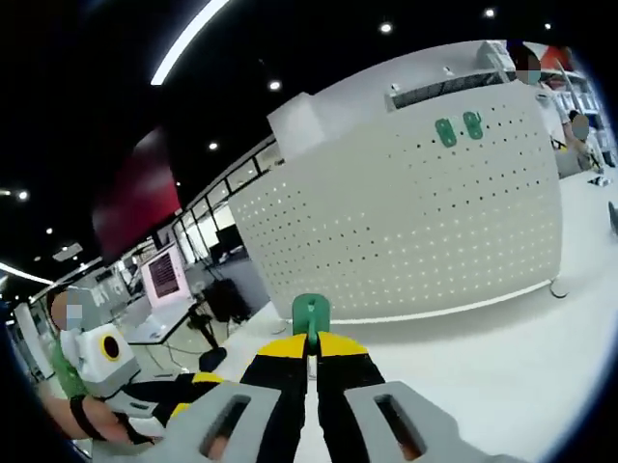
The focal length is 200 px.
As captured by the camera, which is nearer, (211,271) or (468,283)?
(468,283)

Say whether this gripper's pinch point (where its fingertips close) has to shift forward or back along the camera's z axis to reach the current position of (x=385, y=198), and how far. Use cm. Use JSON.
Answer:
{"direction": "forward", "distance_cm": 18.8}

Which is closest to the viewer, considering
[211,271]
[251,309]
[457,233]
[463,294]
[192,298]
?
[457,233]

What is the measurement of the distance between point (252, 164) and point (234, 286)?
2.704m

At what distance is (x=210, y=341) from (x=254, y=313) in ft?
5.706

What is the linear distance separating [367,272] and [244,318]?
250.7 centimetres

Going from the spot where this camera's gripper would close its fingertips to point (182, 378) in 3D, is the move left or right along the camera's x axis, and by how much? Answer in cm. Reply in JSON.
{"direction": "left", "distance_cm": 14.9}

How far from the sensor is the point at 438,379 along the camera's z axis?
7.80 inches

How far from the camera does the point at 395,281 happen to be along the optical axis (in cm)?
35.5

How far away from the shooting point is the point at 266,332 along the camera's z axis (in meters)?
0.529

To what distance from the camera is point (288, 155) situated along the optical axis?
2.778 meters

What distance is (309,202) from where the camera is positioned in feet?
1.265

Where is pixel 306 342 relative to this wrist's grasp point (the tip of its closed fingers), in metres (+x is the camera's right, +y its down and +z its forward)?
(-0.014, 0.000, -0.030)

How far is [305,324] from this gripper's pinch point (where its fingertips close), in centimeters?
1.6

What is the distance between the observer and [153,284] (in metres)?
0.701

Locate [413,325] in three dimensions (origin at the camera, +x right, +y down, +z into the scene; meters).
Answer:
(0.199, 0.171, 0.339)

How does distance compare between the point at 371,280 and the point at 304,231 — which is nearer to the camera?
the point at 371,280

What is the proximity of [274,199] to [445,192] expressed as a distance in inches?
12.92

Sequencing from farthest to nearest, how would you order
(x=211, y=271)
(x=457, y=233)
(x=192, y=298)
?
(x=211, y=271) → (x=192, y=298) → (x=457, y=233)

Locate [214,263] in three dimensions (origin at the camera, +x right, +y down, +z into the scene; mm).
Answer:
(-1408, 369, 2702)

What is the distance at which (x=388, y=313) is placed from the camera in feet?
1.260

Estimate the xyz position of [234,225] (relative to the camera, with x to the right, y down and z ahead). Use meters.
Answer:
(-1.160, -0.195, 2.878)

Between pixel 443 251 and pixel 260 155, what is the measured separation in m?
4.138

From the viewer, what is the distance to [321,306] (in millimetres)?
128

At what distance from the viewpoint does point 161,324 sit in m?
0.545

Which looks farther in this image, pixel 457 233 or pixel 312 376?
pixel 312 376

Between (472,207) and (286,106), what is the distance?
3.044 meters
